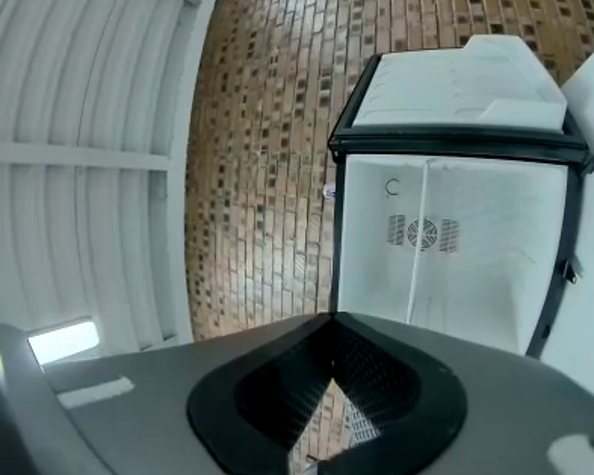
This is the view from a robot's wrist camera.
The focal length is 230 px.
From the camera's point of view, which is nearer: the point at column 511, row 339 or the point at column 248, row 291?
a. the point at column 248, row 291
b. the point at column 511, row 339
b
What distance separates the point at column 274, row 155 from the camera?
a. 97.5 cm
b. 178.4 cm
a
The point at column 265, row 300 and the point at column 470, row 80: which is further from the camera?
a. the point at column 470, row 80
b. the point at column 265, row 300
b
